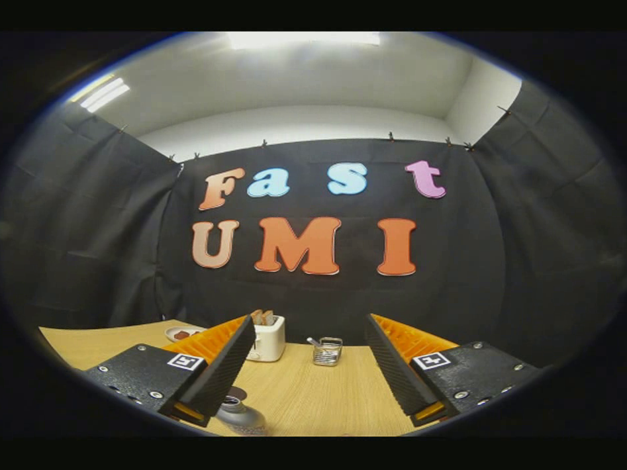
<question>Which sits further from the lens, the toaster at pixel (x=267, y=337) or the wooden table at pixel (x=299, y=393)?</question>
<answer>the toaster</answer>
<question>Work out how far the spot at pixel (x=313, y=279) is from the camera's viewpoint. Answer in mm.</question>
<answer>912 mm</answer>
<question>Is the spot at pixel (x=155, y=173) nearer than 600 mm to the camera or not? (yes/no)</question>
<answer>no</answer>
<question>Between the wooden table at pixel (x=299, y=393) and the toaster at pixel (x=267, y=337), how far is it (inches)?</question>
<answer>8.6 in</answer>
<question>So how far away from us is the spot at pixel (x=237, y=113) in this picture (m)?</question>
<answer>1.821 m</answer>
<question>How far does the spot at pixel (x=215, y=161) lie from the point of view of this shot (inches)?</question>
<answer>47.0 in</answer>
